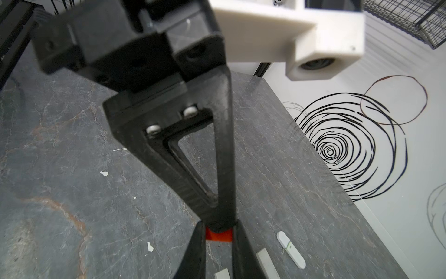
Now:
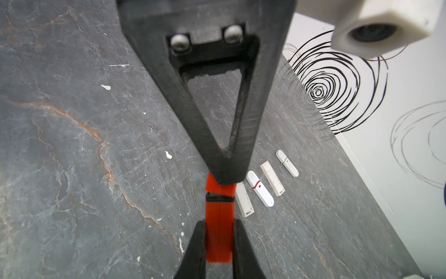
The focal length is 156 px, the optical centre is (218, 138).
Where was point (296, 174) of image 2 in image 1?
[302, 265]
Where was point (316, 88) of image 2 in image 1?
[327, 147]
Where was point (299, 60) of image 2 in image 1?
[306, 118]
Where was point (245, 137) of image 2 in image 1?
moved
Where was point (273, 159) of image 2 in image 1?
[273, 244]
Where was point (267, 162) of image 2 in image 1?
[264, 251]
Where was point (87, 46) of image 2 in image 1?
[97, 134]
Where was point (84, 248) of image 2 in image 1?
out of view
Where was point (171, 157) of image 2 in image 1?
[152, 249]
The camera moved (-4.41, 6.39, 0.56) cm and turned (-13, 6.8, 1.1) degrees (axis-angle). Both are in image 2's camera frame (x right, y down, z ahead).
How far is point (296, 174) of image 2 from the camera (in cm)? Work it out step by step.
In image 1: (302, 265)
Lens distortion: small, but non-square pixels can throw off triangulation
Estimated depth: about 30.7 cm
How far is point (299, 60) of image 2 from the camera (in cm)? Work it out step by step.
In image 1: (306, 118)
Lens distortion: small, but non-square pixels can throw off triangulation
Estimated depth: about 58.1 cm
